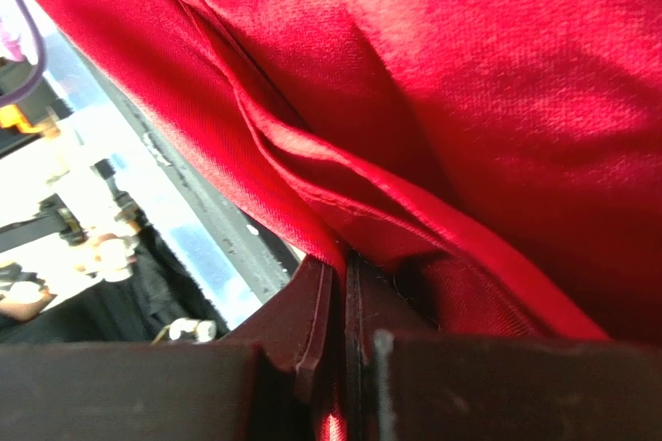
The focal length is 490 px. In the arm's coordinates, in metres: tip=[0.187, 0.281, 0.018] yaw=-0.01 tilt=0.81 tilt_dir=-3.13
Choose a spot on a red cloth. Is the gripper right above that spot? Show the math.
Red cloth: pixel (478, 100)
Where the gripper would land: (338, 250)
Gap right in the picture ≈ 0.030 m
Gap up in the picture ≈ 0.074 m
Picture right, in the arm's axes = (cos(yaw), sin(yaw)) = (cos(-0.01), sin(-0.01)) = (1.000, -0.010)
Picture up, in the arm's axes = (-sin(yaw), cos(yaw)) = (0.010, 1.000)
Move = gap right × picture right + gap up × picture up = 0.030 × (1.000, -0.010) + 0.074 × (0.010, 1.000) = (0.031, 0.074) m
Goal = tip + move = (0.187, 0.281) + (0.031, 0.074) = (0.218, 0.355) m
Length of the move = √(0.031² + 0.074²) = 0.080 m
Lined up (within 0.02 m)? 0.080 ≥ 0.02, so no
